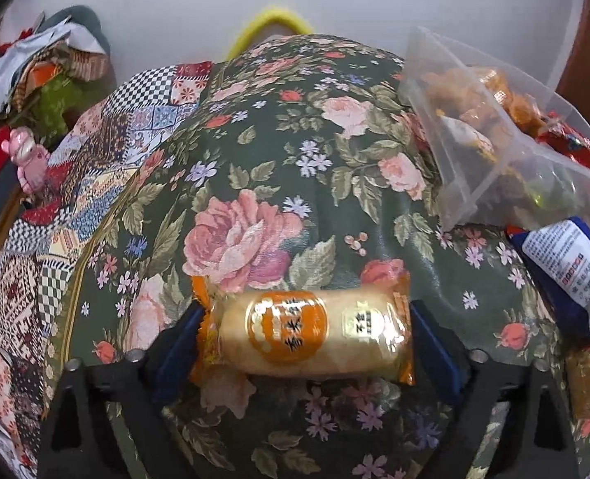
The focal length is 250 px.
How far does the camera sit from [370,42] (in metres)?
0.970

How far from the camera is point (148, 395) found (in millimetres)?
53

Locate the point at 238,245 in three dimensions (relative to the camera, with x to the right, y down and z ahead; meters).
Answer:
(-0.028, 0.003, 0.124)

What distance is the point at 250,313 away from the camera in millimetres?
87

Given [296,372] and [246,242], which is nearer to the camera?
[296,372]

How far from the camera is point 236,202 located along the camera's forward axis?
0.134 metres

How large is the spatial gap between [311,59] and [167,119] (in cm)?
46.3

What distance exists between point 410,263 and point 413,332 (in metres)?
0.047

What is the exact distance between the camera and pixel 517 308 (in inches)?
3.93

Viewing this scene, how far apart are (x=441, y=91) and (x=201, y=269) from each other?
177mm

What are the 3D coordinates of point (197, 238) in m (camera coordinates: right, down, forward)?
(-0.050, 0.000, 0.124)

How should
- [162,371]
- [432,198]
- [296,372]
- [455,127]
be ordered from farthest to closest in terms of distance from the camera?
[432,198] → [455,127] → [296,372] → [162,371]

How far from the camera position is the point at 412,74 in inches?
6.54

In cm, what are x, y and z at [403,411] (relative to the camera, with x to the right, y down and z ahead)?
(4.8, 8.0, 8.8)

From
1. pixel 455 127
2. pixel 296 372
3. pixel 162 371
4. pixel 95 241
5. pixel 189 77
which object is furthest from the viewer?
pixel 189 77

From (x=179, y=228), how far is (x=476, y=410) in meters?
0.148

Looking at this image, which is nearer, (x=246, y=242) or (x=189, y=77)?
(x=246, y=242)

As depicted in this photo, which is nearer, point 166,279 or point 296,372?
point 296,372

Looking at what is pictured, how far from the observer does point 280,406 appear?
9.5 cm

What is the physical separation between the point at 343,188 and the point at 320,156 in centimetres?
2.7

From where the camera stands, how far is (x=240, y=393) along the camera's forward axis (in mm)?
98

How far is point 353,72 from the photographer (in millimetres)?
219

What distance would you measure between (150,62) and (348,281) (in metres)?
1.449
